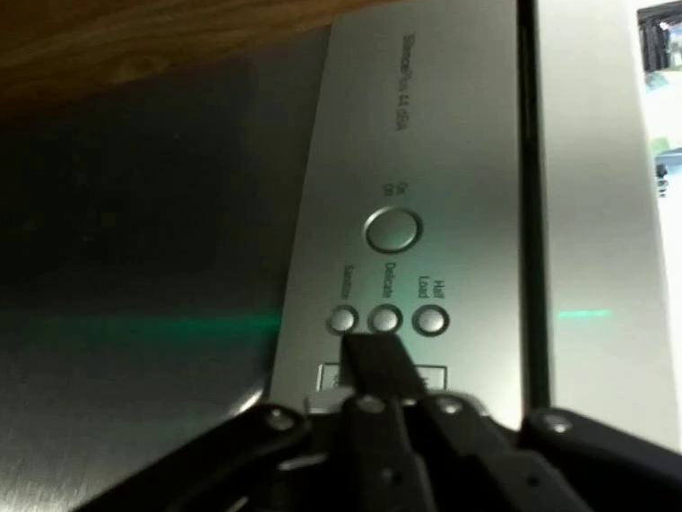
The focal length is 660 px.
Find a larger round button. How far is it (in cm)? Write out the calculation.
Position in the image: (393, 223)
Opposite edges: (366, 229), (419, 229)
Apparent size = 419 − 366 = 53 px
Physical size ≈ 2.2 cm
Depth = focal length × physical size / apparent size = 660 × 2.2 / 53 = 27.4 cm
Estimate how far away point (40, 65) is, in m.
0.493
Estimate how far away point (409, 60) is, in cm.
31.3
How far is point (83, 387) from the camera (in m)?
0.316
